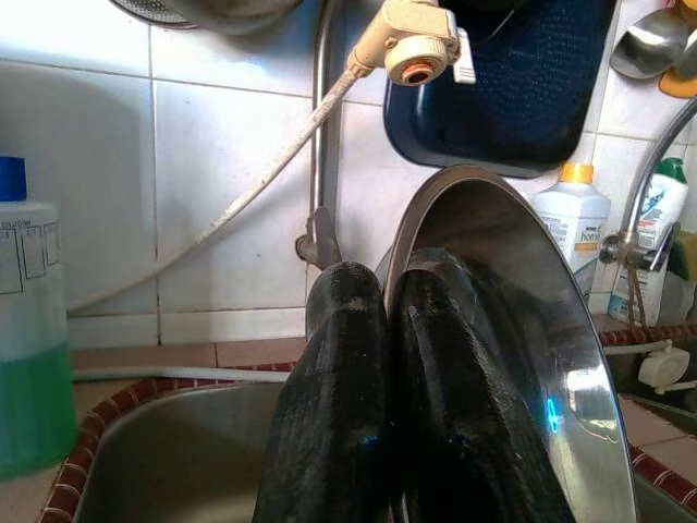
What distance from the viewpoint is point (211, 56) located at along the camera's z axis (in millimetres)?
427

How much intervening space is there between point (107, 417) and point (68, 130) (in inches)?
10.29

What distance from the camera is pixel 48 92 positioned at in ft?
1.276

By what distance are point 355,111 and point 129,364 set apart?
1.161ft

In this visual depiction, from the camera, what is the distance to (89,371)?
0.389 meters

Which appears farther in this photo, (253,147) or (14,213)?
(253,147)

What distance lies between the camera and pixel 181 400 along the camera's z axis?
0.396 m

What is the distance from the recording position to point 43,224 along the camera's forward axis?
0.258 metres

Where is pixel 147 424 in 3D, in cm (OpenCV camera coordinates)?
(-17.8, 14.2, 37.3)

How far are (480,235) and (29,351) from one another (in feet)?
0.888

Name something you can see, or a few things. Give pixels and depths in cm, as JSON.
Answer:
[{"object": "bowl", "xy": [524, 316], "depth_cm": 22.0}]

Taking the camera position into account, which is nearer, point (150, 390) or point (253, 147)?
point (150, 390)

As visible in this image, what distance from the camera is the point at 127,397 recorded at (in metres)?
0.376

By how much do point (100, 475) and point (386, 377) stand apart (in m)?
0.339

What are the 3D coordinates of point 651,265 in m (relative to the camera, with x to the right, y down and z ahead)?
(0.418, 0.007, 0.603)

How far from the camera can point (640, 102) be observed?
62.9 cm

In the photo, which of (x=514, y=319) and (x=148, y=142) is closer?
(x=514, y=319)

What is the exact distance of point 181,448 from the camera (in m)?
0.398
